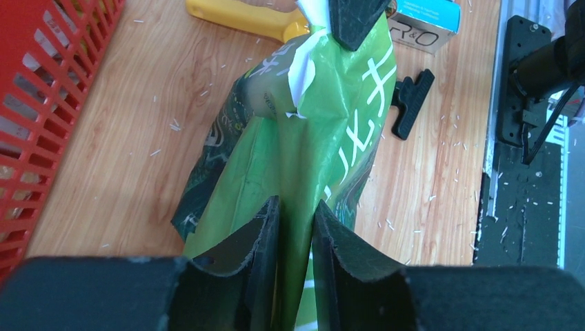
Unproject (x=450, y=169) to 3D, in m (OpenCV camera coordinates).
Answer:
(0.194, 0.002, 0.375)

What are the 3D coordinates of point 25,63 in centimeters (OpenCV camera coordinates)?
(-18.2, -7.0, 19.7)

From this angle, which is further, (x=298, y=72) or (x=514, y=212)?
(x=514, y=212)

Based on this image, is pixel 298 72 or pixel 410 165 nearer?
pixel 298 72

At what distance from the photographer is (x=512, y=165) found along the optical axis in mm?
394

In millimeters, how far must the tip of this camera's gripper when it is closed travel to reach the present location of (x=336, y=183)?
27

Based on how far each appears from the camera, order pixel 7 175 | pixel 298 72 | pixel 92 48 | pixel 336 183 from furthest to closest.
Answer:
1. pixel 92 48
2. pixel 7 175
3. pixel 336 183
4. pixel 298 72

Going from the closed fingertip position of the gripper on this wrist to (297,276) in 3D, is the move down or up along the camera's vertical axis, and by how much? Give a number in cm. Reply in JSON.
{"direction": "down", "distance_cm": 2.6}

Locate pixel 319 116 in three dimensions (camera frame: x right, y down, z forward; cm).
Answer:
(1.0, -2.3, 13.6)

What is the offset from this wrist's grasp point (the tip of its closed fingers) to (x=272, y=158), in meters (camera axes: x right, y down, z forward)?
(-0.012, -0.023, 0.012)

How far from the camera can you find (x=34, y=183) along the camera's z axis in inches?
9.38

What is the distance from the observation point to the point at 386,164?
35.7cm

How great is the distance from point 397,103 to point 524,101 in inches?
7.68

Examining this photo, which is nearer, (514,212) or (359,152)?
(359,152)

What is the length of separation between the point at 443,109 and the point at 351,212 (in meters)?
0.245

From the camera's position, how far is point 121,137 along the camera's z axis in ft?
0.979

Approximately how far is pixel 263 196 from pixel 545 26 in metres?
0.533

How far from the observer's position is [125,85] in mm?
308

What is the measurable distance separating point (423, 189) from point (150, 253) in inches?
12.20

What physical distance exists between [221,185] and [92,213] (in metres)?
0.187

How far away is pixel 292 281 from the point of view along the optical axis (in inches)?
4.75

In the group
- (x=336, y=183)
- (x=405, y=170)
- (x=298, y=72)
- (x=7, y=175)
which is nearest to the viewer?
(x=298, y=72)

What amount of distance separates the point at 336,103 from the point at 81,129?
11.00 inches

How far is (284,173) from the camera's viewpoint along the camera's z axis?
141mm

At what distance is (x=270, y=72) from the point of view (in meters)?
0.159

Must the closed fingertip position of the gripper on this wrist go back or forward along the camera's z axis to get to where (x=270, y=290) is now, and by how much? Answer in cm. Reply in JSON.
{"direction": "back", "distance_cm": 5.0}

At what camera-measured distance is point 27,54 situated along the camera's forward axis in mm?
196
